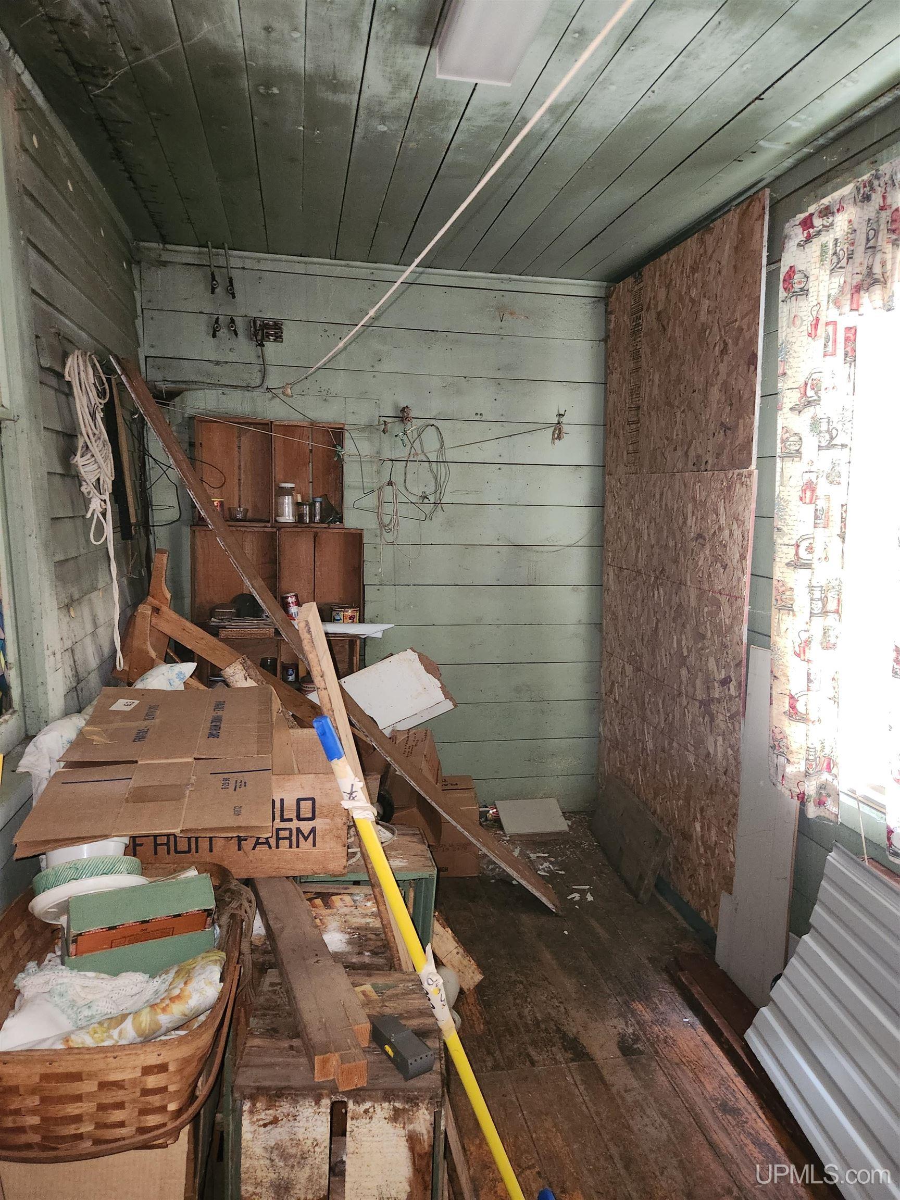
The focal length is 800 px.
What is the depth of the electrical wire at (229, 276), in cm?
318.9
